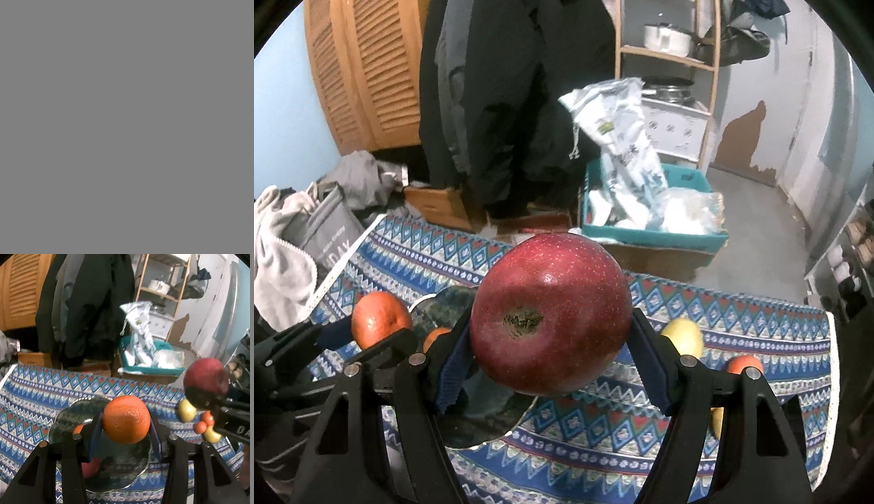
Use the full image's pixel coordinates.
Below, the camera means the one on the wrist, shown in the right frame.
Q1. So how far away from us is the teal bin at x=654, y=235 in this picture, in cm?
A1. 49.1 cm

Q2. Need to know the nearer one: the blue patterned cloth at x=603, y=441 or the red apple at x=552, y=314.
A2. the red apple

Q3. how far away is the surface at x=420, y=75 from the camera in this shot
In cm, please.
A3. 43.2 cm

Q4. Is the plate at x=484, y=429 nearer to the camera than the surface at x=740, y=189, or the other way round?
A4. the plate at x=484, y=429

